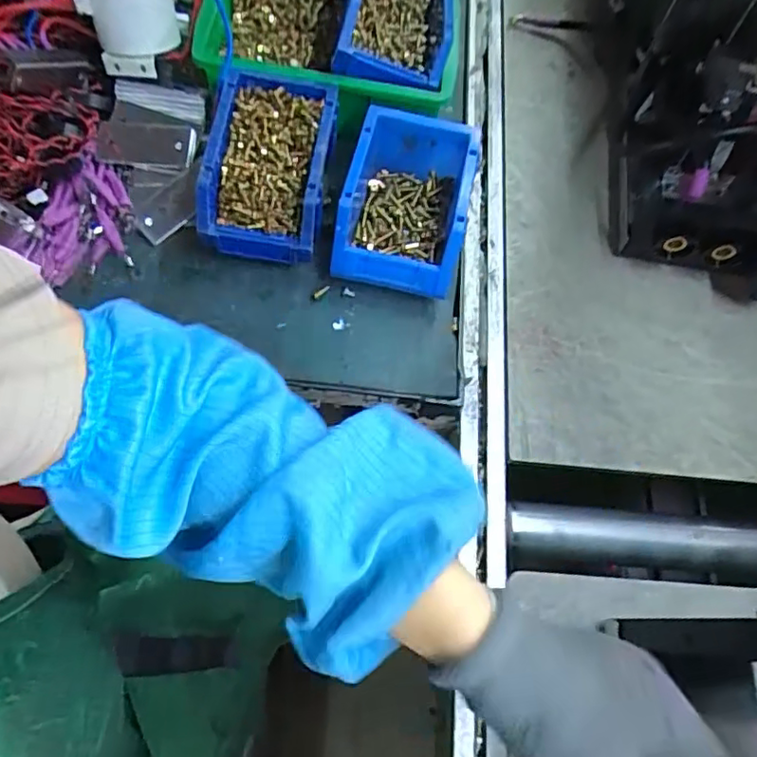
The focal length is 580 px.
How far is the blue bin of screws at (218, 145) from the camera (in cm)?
54.2
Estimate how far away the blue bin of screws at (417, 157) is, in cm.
53.6
